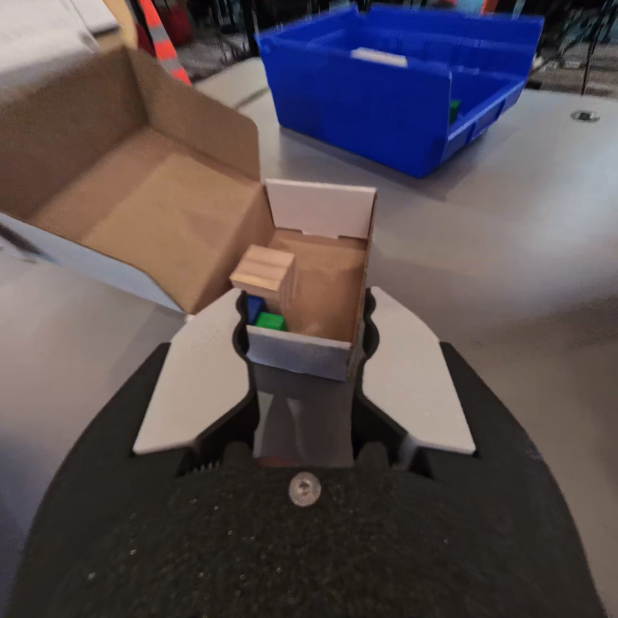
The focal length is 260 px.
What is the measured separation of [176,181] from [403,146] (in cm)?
25.3

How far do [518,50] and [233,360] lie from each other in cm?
50.4

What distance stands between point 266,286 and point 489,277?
7.74 inches

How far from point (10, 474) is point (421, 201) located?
1.366ft

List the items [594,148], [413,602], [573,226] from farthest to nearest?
[594,148]
[573,226]
[413,602]

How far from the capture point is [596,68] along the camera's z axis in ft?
7.031

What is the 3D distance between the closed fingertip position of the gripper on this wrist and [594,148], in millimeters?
455

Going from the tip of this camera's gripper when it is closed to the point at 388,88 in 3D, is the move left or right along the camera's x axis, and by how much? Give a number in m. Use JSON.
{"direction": "right", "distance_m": 0.084}

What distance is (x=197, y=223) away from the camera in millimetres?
202

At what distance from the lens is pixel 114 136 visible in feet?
0.637

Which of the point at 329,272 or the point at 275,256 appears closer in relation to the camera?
the point at 275,256

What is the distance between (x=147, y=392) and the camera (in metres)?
0.072

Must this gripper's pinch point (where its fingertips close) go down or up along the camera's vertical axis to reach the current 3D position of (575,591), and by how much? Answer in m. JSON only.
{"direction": "down", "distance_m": 0.054}

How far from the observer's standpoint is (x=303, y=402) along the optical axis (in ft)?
0.597

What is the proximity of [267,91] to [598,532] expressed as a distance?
0.707 metres

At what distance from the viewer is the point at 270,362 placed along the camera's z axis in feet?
0.624

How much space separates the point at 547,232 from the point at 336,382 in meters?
0.260

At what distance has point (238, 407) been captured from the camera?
68mm

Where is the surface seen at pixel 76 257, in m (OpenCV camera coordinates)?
(-0.127, -0.028, 0.141)

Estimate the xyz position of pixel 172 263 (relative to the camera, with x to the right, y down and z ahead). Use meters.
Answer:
(-0.096, -0.032, 0.183)

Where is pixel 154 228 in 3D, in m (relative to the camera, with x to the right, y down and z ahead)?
(-0.112, -0.058, 0.188)

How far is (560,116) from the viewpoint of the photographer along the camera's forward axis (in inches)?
15.06

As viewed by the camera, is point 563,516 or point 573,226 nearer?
point 563,516

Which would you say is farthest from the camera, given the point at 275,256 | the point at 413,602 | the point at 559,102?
the point at 559,102

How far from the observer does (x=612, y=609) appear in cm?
12.0

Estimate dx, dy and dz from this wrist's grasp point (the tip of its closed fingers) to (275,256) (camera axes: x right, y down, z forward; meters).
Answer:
(-0.025, -0.032, 0.065)

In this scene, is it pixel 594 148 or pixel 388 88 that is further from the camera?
pixel 594 148
